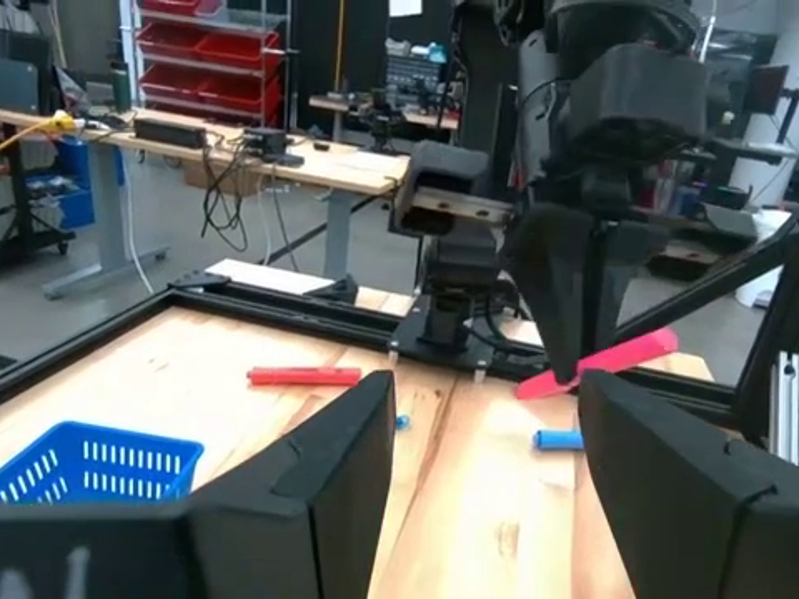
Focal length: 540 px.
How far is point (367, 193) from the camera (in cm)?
188.3
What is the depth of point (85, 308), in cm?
240.2
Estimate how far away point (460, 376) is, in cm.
64.7
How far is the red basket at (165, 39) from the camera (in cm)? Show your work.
Physical span ~ 46.1 cm
Edge pixels: (138, 36), (196, 43)
Apparent span = sqrt((196 - 138)**2 + (43 - 36)**2) = 58 px
Distance from the camera = focal length * physical span / apparent span = 540 * 46.1 / 58 = 429.2 cm
